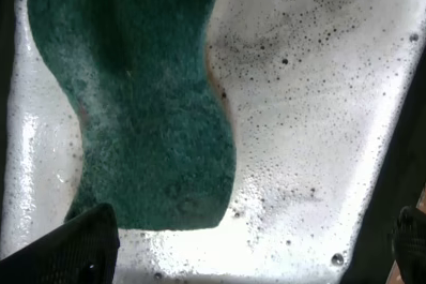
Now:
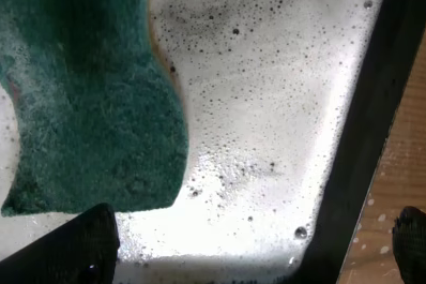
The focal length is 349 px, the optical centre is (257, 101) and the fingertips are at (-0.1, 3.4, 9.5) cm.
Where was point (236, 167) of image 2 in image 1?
[277, 191]
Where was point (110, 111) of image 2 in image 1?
[168, 134]
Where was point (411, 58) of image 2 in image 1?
out of view
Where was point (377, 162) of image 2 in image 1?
[420, 193]
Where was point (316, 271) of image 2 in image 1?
out of view
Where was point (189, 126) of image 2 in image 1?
[237, 150]
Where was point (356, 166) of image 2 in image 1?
[399, 196]
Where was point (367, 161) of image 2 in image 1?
[410, 191]
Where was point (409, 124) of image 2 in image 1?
out of view
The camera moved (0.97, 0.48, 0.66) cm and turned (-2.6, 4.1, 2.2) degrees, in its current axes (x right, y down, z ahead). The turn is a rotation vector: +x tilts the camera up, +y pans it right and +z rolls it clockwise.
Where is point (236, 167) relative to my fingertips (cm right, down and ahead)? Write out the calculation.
Same point in image 1: (277, 191)
Lens distortion: small
Without the rotation = (277, 191) rotated by (2.6, -4.1, -2.2) degrees = (255, 174)
Disparity in x = 255 - 236 = 19 px
Pixels from centre = 255 - 257 = -2 px
Depth = (focal length * move right - pixels from centre * move ahead) / disparity = (349 * 0.97 - (-2) * 0.66) / 19 = (338.53 - (-1.32)) / 19 = 339.85 / 19 = 17.9 cm
Right of the camera = (x - centre x) * depth / focal length = (236 - 257) * 17.9 / 349 = -1.1 cm
Down from the camera = (y - centre y) * depth / focal length = (167 - 101) * 17.9 / 349 = 3.4 cm
From the fingertips = (right, down, depth) - fingertips = (-1.1, 3.4, 17.9) - (-0.1, 3.4, 9.5) = (-1.0, 0.0, 8.4) cm
Between the fingers? no
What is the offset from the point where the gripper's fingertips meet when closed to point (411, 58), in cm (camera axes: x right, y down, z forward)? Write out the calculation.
Same point in image 1: out of view, so can't triangulate
Depth by eye ≈ 16.1 cm
Right of the camera = (x - centre x) * depth / focal length = (411 - 257) * 16.1 / 349 = 7.1 cm
Down from the camera = (y - centre y) * depth / focal length = (58 - 101) * 16.1 / 349 = -2.0 cm
From the fingertips = (right, down, depth) - fingertips = (7.1, -2.0, 16.1) - (-0.1, 3.4, 9.5) = (7.2, -5.4, 6.6) cm
Between the fingers? no
